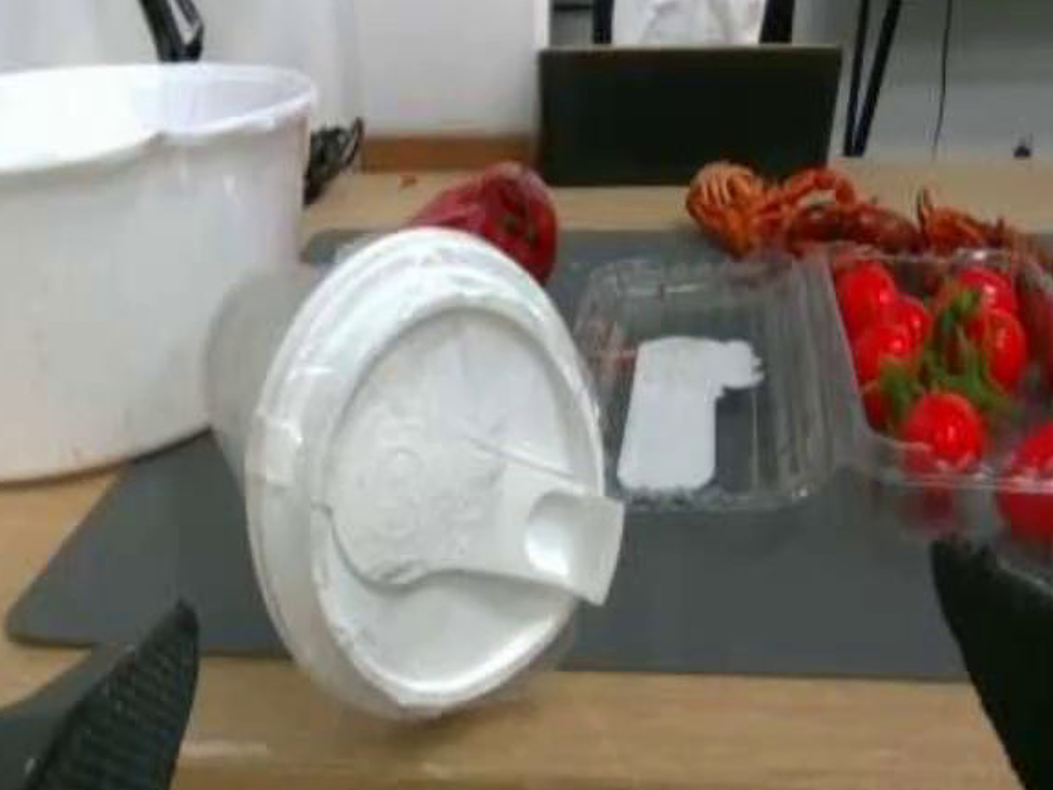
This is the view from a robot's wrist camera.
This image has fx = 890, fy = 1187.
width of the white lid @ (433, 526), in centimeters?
roughly 8.1 centimeters
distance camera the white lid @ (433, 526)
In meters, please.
Depth: 0.198 meters.
